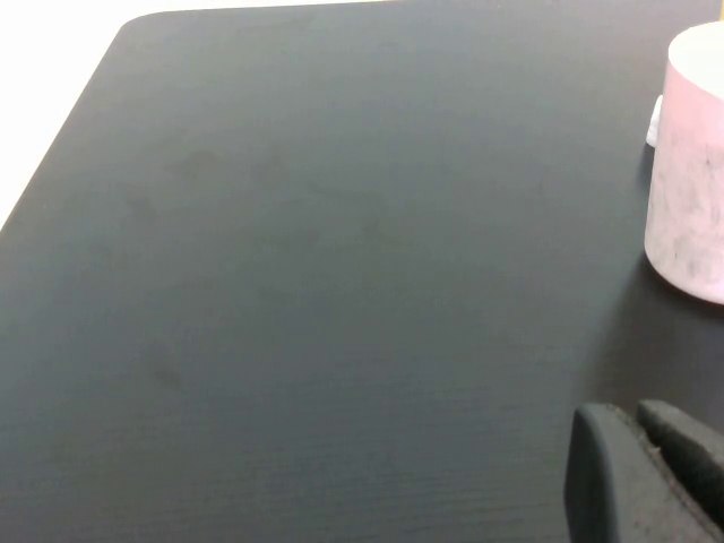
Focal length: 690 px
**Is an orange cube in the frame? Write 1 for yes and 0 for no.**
0

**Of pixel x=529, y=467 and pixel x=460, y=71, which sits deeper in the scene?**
pixel x=460, y=71

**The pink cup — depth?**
272 mm

